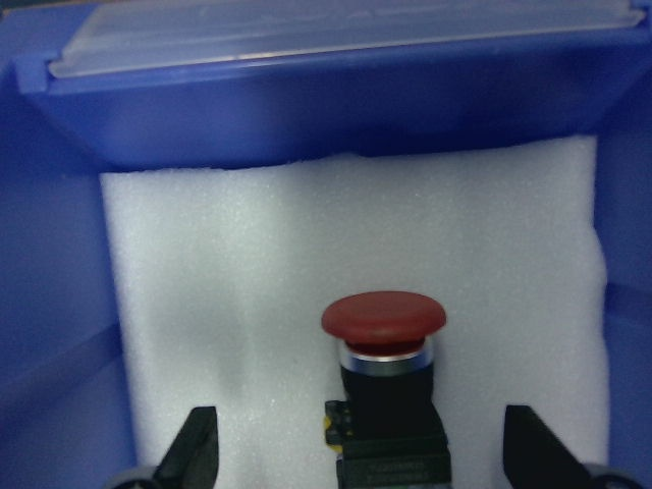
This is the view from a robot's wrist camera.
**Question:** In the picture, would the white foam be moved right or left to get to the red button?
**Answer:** right

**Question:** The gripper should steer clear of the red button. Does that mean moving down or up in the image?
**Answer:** down

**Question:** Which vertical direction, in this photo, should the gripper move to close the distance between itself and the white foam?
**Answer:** up

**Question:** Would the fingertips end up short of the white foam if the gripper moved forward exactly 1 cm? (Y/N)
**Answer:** Y

